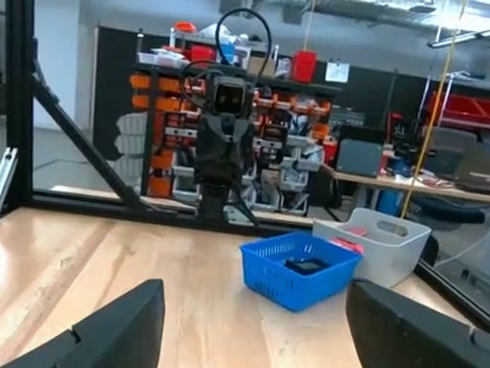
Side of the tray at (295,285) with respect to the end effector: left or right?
right

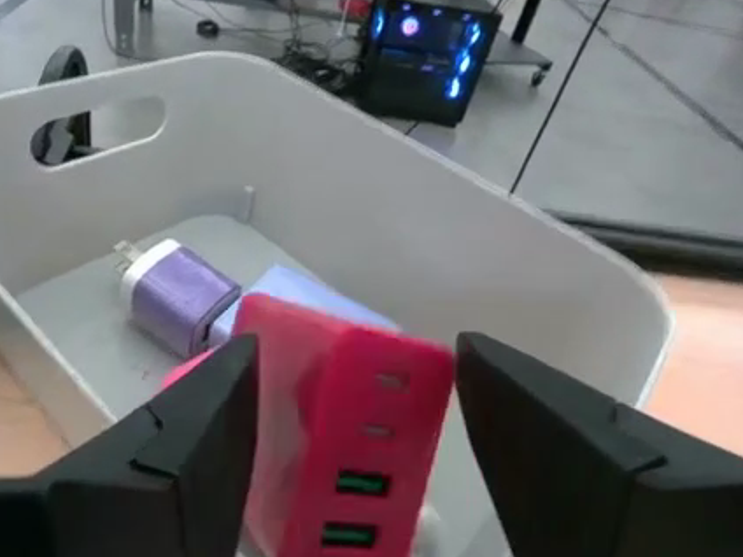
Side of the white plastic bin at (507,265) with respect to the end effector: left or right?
right

